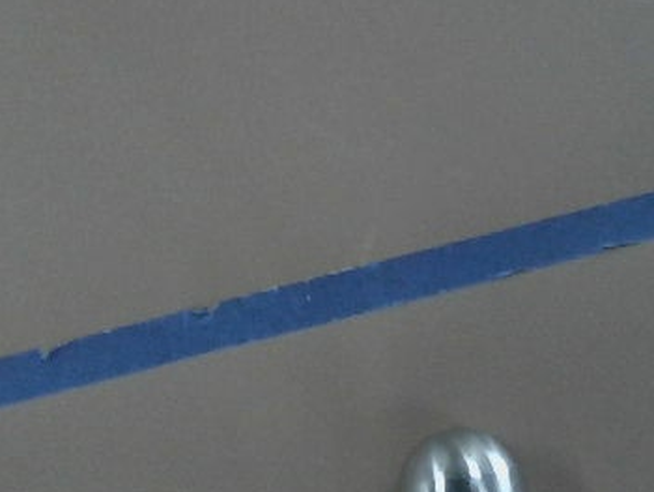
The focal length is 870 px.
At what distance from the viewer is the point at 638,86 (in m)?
0.18

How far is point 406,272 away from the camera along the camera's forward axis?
18.3 centimetres

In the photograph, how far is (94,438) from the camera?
0.601 ft

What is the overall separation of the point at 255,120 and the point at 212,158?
0.01 m

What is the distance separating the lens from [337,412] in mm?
180

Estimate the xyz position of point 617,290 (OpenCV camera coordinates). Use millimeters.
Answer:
(61, 10, 178)

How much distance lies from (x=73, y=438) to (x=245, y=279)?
1.84 inches

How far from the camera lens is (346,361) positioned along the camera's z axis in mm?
181

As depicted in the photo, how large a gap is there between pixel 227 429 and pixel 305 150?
6.0cm

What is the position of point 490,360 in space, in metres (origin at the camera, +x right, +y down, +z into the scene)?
(0.034, 0.024, 0.179)

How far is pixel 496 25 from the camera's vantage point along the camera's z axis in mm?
190

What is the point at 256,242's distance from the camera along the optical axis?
187mm

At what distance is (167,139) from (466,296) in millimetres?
73

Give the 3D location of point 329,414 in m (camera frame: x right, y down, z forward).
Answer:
(0.001, 0.034, 0.180)

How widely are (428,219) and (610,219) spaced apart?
0.127 ft

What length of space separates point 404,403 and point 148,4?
4.09 inches

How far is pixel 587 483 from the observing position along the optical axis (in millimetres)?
173

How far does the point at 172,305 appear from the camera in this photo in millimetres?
186
